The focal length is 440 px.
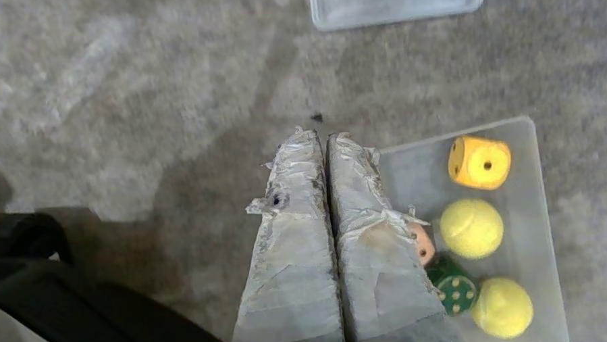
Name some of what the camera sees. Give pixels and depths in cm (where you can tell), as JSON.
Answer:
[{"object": "clear box", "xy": [533, 157]}, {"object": "yellow die", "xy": [480, 162], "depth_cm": 45.9}, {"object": "dark green die", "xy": [454, 289], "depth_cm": 48.6}, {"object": "beige die", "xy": [423, 243]}]

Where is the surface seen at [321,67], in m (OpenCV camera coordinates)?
(0.020, -0.118, 0.498)

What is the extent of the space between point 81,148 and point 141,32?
159mm

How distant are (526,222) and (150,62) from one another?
454 millimetres

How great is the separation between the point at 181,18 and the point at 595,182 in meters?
0.519

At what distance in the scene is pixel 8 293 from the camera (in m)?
0.300

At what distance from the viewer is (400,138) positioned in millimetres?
510

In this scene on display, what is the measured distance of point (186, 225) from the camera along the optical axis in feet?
1.747

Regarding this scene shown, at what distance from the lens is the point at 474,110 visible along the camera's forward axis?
0.504 m

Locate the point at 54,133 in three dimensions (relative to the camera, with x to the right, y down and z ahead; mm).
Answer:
(-304, -46, 515)

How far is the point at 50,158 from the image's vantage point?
521 mm

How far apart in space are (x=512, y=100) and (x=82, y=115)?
19.83 inches

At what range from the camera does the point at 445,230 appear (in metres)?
0.481

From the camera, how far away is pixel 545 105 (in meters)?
0.504

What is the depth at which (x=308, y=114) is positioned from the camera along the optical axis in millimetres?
507
